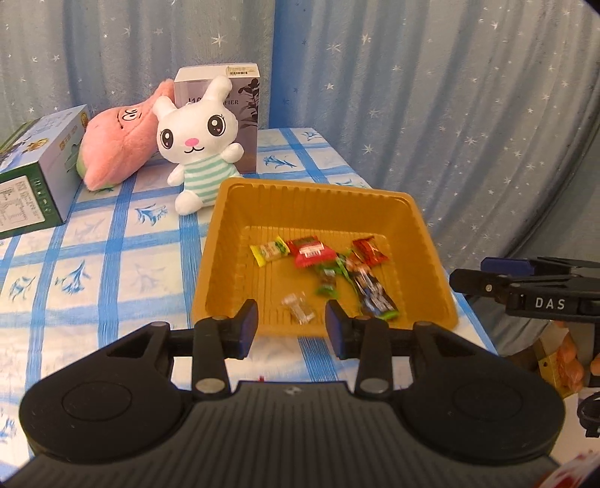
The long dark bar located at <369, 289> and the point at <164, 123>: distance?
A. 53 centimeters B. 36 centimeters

B. 36 centimeters

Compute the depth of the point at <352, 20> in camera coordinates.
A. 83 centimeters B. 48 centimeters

B. 48 centimeters

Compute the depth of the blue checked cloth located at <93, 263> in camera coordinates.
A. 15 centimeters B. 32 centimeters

B. 32 centimeters

